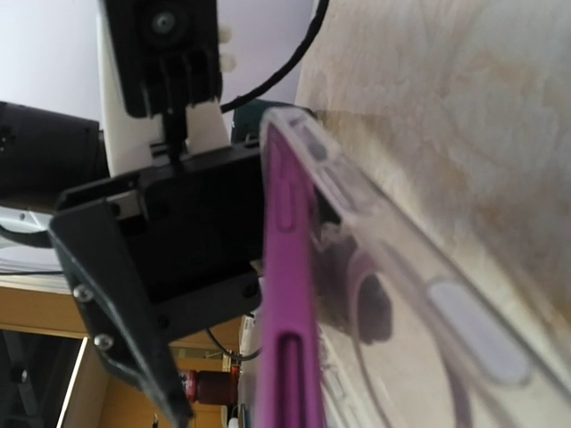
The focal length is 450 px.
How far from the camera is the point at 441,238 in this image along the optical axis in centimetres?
20.0

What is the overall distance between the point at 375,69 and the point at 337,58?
116 mm

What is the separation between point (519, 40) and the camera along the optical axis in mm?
151

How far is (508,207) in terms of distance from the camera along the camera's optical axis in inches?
6.01

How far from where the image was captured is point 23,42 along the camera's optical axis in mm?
584

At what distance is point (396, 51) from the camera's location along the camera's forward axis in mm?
270

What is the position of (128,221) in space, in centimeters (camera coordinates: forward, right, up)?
(16.8, -5.8, -0.3)

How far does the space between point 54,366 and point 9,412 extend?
3.616 ft

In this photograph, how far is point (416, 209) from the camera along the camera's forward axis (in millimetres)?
228

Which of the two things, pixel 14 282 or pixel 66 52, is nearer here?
pixel 66 52

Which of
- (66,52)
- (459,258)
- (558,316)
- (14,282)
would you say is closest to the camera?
(558,316)

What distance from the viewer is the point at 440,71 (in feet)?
0.70

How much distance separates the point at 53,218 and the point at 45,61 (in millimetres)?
585

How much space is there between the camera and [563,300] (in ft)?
0.40

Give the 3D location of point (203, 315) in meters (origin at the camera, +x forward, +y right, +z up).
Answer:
(0.179, -0.031, -0.041)

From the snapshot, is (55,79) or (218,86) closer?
(218,86)

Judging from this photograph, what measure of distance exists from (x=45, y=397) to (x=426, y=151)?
21.324ft

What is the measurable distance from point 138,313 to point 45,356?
639.9 centimetres

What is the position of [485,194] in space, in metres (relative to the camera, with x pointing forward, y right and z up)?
(0.168, 0.079, 0.008)

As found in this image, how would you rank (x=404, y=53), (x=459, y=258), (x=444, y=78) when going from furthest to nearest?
(x=404, y=53) > (x=444, y=78) > (x=459, y=258)

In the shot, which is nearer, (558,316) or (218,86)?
(558,316)

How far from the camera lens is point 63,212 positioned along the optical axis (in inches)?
5.59

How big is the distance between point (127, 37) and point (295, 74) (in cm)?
52.9
